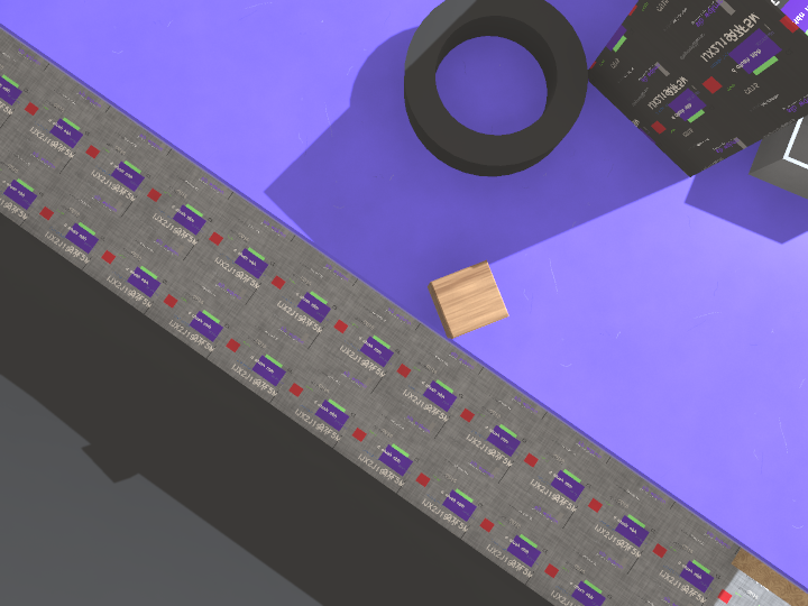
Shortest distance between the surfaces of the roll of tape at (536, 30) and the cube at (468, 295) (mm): 60
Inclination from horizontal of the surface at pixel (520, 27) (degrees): 89
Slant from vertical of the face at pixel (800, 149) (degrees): 90
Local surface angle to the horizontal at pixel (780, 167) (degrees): 90
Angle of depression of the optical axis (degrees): 87
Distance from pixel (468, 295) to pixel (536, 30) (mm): 173
